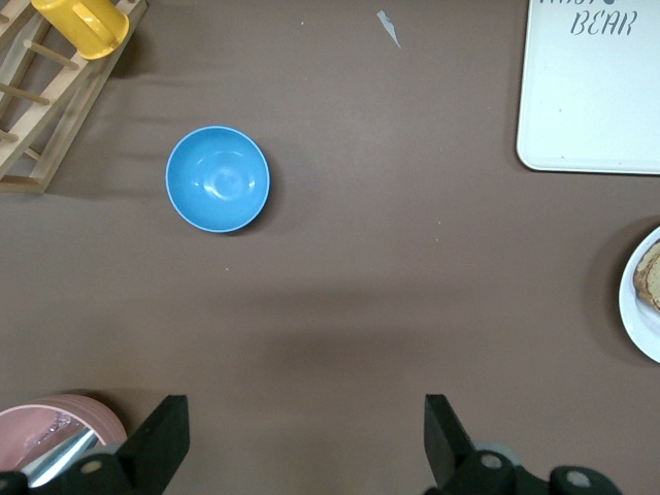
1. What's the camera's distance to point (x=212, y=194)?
54.8cm or so.
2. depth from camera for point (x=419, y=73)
Point (x=419, y=73) sits about 53.6cm away.
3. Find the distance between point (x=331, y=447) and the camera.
60.1cm, roughly.
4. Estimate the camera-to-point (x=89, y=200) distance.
Roughly 56.7cm.
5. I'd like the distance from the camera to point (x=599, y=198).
I'd say 54.9cm.
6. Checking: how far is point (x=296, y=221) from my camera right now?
The camera is 56.3cm from point (x=296, y=221).
